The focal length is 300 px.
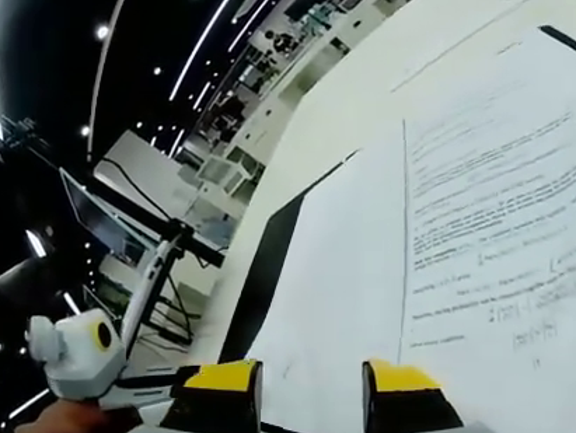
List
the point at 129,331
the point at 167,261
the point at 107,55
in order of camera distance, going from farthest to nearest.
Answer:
the point at 107,55, the point at 167,261, the point at 129,331

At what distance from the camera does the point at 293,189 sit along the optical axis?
491 millimetres

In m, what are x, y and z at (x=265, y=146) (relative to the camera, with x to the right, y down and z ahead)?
(-0.220, -0.681, 2.818)

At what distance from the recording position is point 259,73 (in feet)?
17.07

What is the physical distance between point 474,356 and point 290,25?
6.09m

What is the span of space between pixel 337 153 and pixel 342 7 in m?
3.91

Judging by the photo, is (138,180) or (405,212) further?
(138,180)

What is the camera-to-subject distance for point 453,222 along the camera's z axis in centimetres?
16.0

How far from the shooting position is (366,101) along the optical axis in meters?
0.45

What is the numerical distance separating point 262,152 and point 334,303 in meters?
2.77

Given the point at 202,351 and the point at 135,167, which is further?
the point at 135,167

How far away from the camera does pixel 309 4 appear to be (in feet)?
14.80

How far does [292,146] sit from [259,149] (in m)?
2.24

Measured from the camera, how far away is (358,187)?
11.67 inches

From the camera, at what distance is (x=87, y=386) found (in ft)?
0.55

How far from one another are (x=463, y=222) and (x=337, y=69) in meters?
0.86

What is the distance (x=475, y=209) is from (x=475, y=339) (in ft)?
0.26

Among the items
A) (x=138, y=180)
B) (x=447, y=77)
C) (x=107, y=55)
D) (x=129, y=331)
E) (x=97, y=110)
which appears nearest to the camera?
(x=447, y=77)

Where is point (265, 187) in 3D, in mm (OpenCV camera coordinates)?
(-52, -68, 680)

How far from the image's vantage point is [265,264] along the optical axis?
0.41m

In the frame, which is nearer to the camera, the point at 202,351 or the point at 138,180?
the point at 202,351

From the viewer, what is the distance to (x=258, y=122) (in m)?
2.69

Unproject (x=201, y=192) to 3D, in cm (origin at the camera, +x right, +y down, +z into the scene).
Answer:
(-108.4, -30.5, 358.7)
